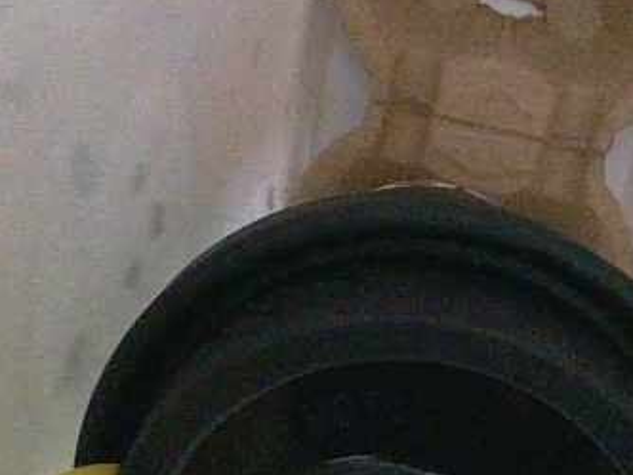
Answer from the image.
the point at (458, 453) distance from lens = 0.08 metres.
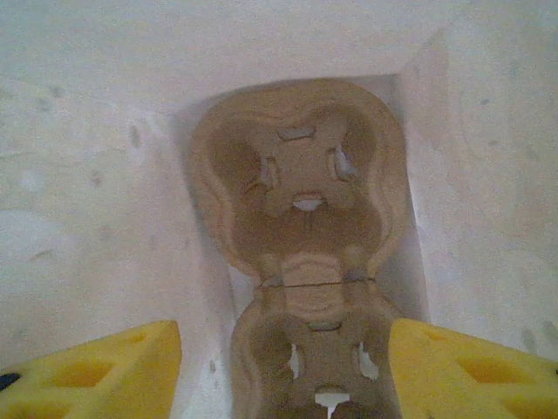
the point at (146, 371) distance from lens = 0.07 metres.
